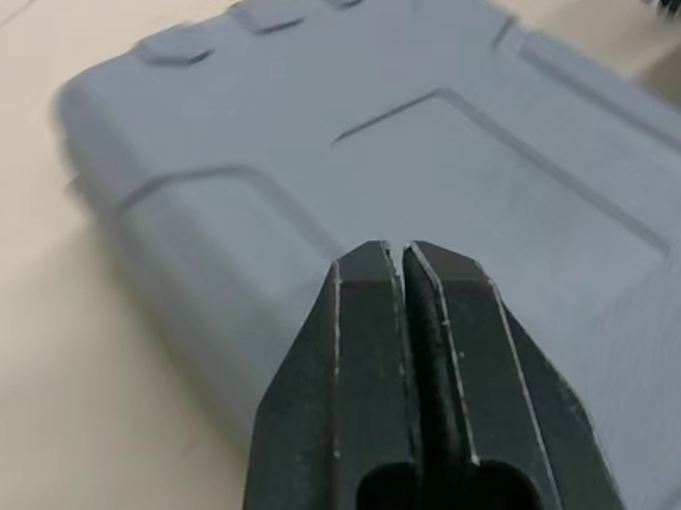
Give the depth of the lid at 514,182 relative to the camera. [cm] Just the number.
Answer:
12.7
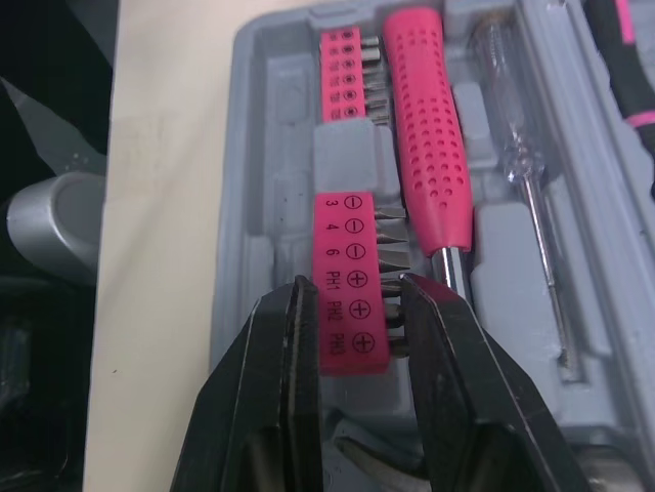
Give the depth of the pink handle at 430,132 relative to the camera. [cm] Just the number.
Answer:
13.3
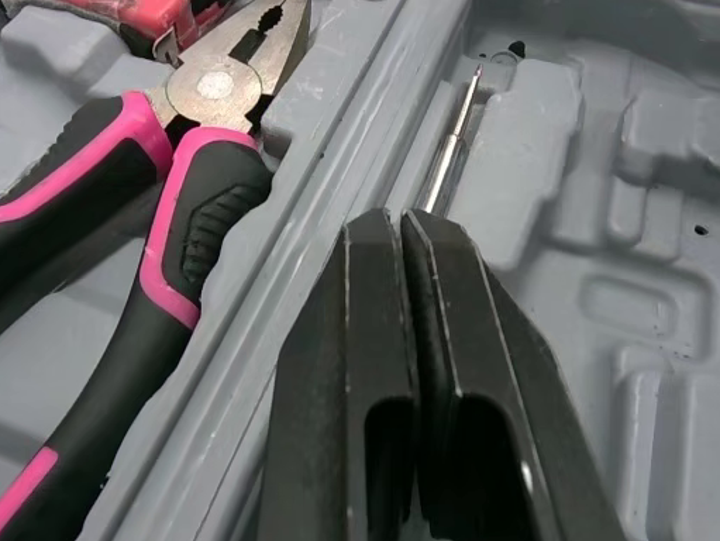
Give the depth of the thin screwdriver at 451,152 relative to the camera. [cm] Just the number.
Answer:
11.9
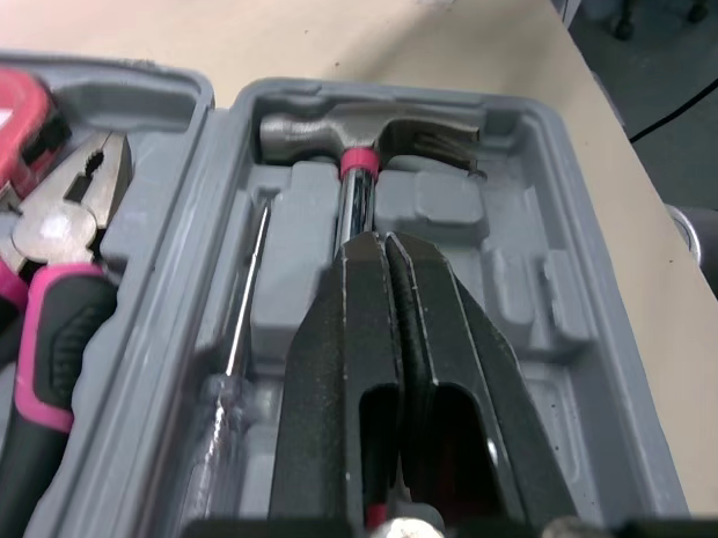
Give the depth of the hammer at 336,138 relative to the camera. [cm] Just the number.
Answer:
15.4
